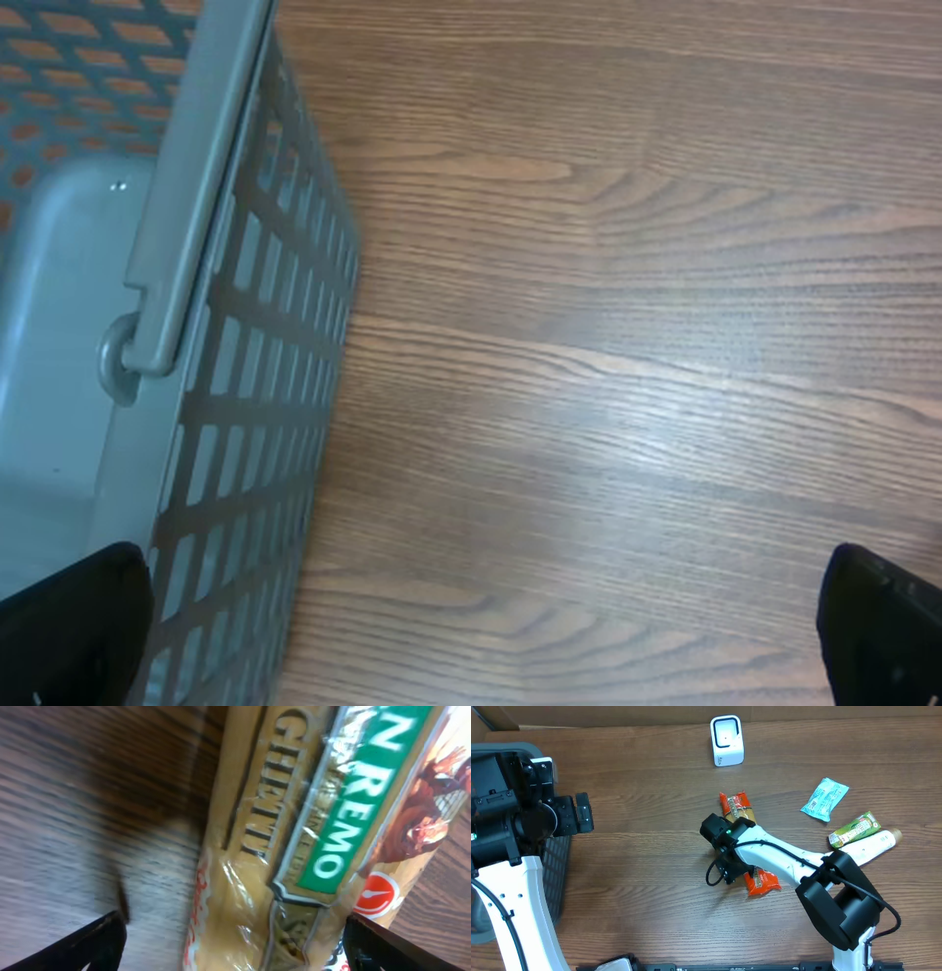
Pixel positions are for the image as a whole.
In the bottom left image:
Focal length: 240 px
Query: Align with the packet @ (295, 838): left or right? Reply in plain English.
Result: To line up with the packet @ (295, 838), the gripper must shift right.
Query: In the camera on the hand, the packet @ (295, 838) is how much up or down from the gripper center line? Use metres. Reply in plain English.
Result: In the end effector frame, the vertical misalignment between the approach axis and the packet @ (295, 838) is 0.042 metres up.
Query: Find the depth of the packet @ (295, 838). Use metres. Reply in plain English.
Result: The z-distance from the camera to the packet @ (295, 838) is 0.069 metres.
